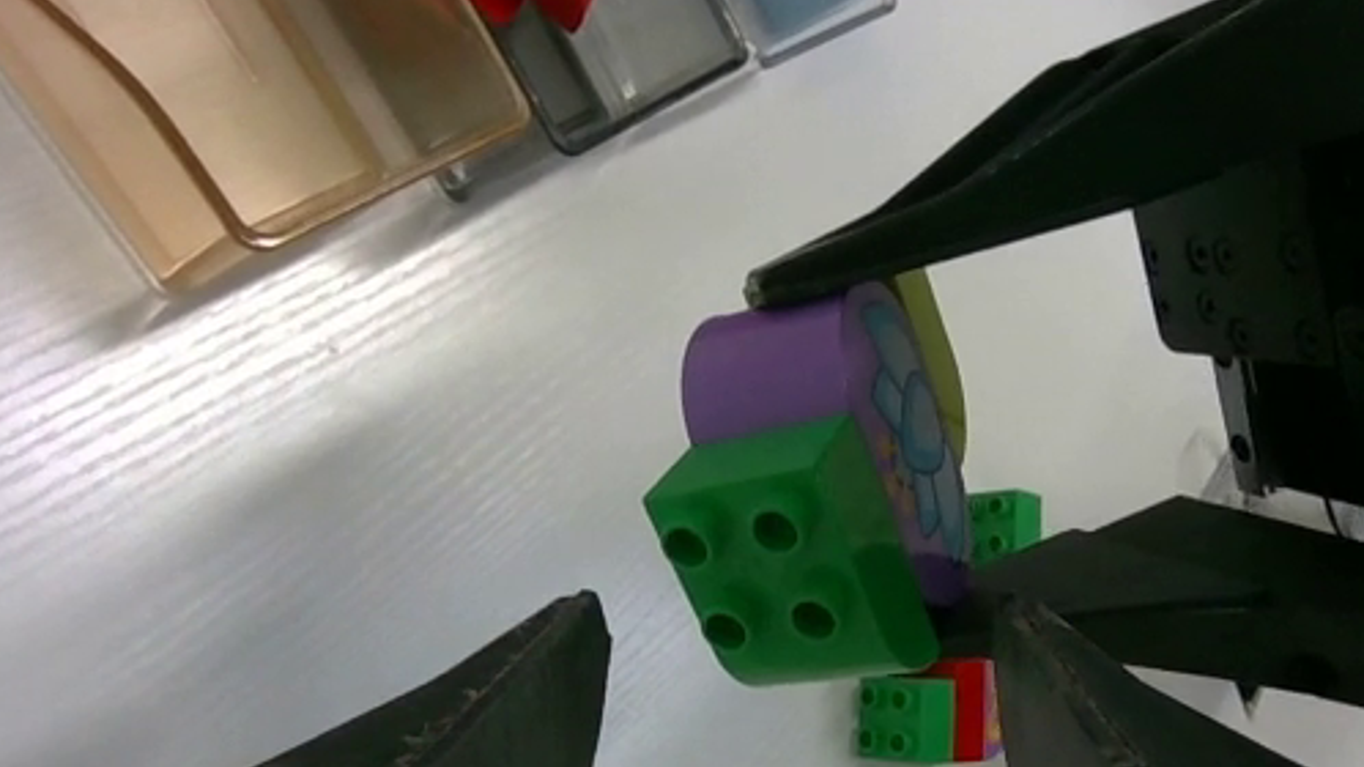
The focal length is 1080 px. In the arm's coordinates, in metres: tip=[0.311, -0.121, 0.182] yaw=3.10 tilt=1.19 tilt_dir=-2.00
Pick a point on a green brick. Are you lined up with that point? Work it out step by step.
Green brick: pixel (773, 521)
Where the gripper would land if lowered straight down: (337, 649)
Error right in the image ≈ 0.007 m
Error up in the image ≈ 0.016 m
Image right, in the arm's axes = (cos(yaw), sin(yaw)) = (cos(3.10), sin(3.10)) = (-0.999, 0.042)
Image up, in the arm's axes = (-sin(yaw), cos(yaw)) = (-0.042, -0.999)
Move = error right × image right + error up × image up = 0.007 × (-0.999, 0.042) + 0.016 × (-0.042, -0.999) = (-0.008, -0.016) m
Target = tip + move = (0.311, -0.121) + (-0.008, -0.016) = (0.303, -0.137) m
Distance to move = √((-0.008)² + (-0.016)²) = 0.018 m
Lined up (within 0.02 m)? 0.018 < 0.02, so yes
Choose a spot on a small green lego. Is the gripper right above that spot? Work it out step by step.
Small green lego: pixel (1006, 516)
Where the gripper would land if lowered straight down: (337, 649)
Error right in the image ≈ 0.261 m
Error up in the image ≈ 0.056 m
Image right, in the arm's axes = (cos(yaw), sin(yaw)) = (cos(3.10), sin(3.10)) = (-0.999, 0.042)
Image up, in the arm's axes = (-sin(yaw), cos(yaw)) = (-0.042, -0.999)
Move = error right × image right + error up × image up = 0.261 × (-0.999, 0.042) + 0.056 × (-0.042, -0.999) = (-0.263, -0.045) m
Target = tip + move = (0.311, -0.121) + (-0.263, -0.045) = (0.048, -0.166) m
Distance to move = √((-0.263)² + (-0.045)²) = 0.267 m
Lined up (within 0.02 m)? 0.267 ≥ 0.02, so no
